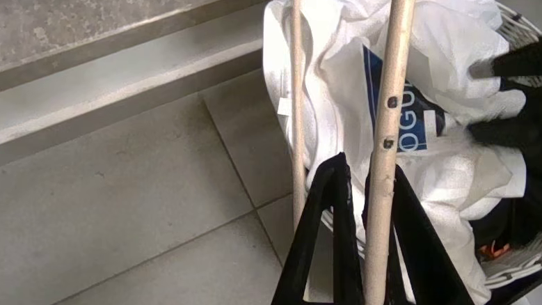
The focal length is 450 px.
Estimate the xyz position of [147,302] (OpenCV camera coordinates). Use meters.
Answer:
(-0.209, 0.254, 0.768)

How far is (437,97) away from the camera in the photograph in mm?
436

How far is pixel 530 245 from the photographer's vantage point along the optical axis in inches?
20.34

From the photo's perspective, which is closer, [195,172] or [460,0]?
[460,0]

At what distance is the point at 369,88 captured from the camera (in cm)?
40.5

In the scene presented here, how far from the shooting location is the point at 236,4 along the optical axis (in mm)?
630

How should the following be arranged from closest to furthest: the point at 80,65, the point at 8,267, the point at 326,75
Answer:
1. the point at 326,75
2. the point at 80,65
3. the point at 8,267

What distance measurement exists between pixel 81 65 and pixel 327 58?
0.338 metres

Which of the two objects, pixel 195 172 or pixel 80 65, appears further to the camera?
pixel 195 172

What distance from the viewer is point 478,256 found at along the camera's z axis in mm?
539

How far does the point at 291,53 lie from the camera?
0.427 meters

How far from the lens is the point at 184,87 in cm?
83.2

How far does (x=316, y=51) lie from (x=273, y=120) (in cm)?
43.3

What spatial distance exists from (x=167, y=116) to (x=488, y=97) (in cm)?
56.9

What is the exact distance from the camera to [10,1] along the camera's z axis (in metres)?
0.570

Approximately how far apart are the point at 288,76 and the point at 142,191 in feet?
1.499

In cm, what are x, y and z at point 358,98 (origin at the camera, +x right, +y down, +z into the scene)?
(8.2, -5.0, 42.0)

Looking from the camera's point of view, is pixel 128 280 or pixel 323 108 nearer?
pixel 323 108

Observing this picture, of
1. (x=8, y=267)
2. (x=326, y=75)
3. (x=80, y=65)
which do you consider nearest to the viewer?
(x=326, y=75)

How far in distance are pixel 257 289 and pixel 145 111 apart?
37.6 cm

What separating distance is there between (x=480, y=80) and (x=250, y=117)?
0.483 metres

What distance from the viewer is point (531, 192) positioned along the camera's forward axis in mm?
517

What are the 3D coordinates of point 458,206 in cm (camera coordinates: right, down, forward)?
(18.0, 5.1, 41.7)
